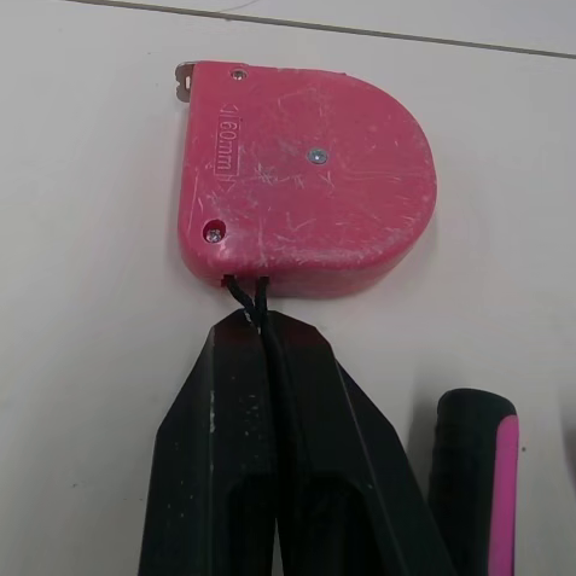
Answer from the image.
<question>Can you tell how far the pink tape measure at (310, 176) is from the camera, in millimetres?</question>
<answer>About 102 millimetres</answer>
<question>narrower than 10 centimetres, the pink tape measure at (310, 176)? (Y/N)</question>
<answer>Y</answer>
